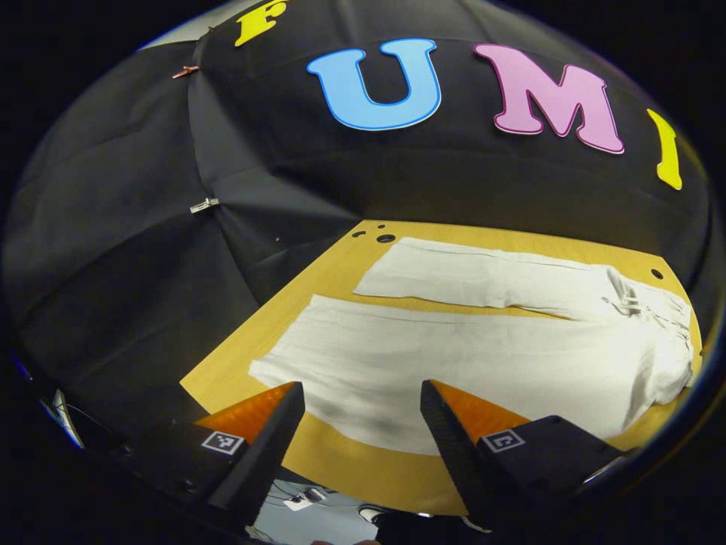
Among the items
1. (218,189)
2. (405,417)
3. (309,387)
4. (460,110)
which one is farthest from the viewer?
(218,189)

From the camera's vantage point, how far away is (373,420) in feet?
0.743

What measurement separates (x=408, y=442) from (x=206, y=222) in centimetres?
80.4

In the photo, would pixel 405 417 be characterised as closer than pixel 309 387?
Yes

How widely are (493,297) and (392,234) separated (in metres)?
0.374

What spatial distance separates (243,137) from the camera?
23.56 inches

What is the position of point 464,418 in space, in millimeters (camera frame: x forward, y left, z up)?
(92, -51, -82)

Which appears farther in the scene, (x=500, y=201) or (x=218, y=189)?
(x=218, y=189)

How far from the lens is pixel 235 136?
58.9cm

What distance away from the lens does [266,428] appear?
0.085 m

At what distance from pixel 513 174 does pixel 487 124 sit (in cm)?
14.4

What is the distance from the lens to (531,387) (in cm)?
20.9

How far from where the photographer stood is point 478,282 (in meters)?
0.411

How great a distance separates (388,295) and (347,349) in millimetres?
144

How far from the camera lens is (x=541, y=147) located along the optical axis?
0.345 metres

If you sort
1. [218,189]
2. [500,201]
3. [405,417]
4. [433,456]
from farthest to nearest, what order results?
1. [218,189]
2. [500,201]
3. [405,417]
4. [433,456]

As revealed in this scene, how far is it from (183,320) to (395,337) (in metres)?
0.708

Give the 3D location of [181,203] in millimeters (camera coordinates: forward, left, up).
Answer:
(561, 556, 245)

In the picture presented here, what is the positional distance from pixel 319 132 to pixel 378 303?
523 mm

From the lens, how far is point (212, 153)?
0.577 meters

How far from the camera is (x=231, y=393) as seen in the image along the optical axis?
0.952 ft

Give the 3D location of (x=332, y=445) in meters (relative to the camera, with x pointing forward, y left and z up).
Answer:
(0.206, 0.034, -0.220)

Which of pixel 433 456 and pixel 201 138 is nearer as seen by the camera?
pixel 433 456
